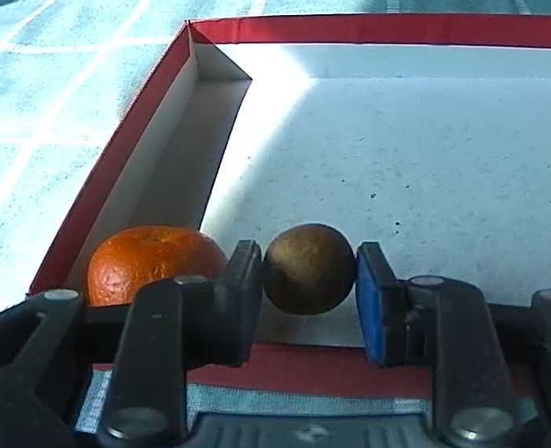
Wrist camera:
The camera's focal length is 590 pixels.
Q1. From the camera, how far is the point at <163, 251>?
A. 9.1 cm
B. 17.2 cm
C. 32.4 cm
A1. B. 17.2 cm

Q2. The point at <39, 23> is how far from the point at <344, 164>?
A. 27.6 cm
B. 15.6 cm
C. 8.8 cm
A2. A. 27.6 cm

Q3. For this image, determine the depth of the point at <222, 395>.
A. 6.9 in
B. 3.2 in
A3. A. 6.9 in

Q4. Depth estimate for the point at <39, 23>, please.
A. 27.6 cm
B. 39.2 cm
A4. B. 39.2 cm

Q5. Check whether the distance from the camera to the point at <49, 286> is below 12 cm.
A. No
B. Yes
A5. A. No

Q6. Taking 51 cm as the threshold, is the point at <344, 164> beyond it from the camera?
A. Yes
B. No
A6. B. No

